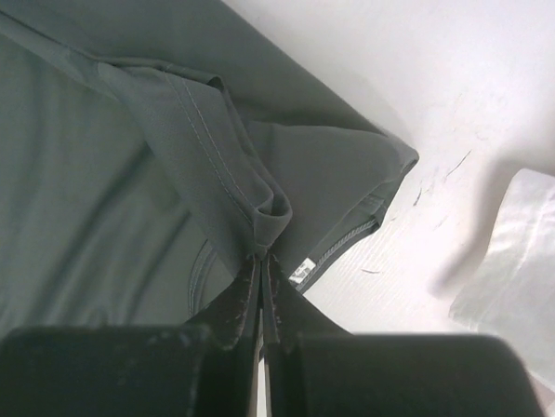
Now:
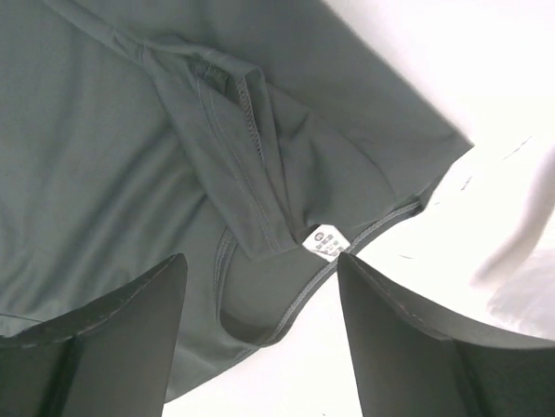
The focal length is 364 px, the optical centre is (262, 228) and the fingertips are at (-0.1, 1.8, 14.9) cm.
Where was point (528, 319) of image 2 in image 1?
[485, 322]
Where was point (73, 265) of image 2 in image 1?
[50, 309]
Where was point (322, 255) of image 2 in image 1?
[291, 278]
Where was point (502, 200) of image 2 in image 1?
[452, 211]
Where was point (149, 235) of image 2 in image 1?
[123, 273]
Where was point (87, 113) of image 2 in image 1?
[56, 153]
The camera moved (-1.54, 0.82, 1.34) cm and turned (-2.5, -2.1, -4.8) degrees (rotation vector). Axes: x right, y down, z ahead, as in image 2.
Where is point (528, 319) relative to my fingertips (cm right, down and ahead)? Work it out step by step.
In image 1: (485, 322)
Lens distortion: small
With the camera's turn undone = (485, 322) rotated by (2.5, 2.1, 4.8) degrees = (493, 326)
Disparity in x = 493 - 528 = -35 px
Pixels from centre = 493 - 262 = 231 px
Depth = (focal length · move right - pixels from centre · move ahead) / disparity = (364 · (-1.54) - 231 · 1.34) / (-35) = (-560.56 - 309.54) / (-35) = -870.1 / (-35) = 24.9 cm
Right of the camera ≈ 18.5 cm
Down from the camera ≈ 6.3 cm
Offset = (right, down, depth) - fingertips = (18.5, 6.3, 24.9) - (-0.1, 1.8, 14.9) = (18.6, 4.5, 10.0) cm
Between the fingers? no
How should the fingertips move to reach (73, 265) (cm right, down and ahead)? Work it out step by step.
In image 1: (50, 309)
Lens distortion: small
With the camera's turn undone = (50, 309) rotated by (2.5, 2.1, 4.8) degrees = (64, 274)
Disparity in x = 64 - 73 = -9 px, too small to triangulate
Depth by eye ≈ 26.6 cm
Right of the camera = (x - centre x) · depth / focal length = (73 - 262) · 26.6 / 364 = -13.8 cm
Down from the camera = (y - centre y) · depth / focal length = (265 - 228) · 26.6 / 364 = 2.7 cm
Offset = (right, down, depth) - fingertips = (-13.8, 2.7, 26.6) - (-0.1, 1.8, 14.9) = (-13.7, 0.9, 11.7) cm
Between the fingers? no
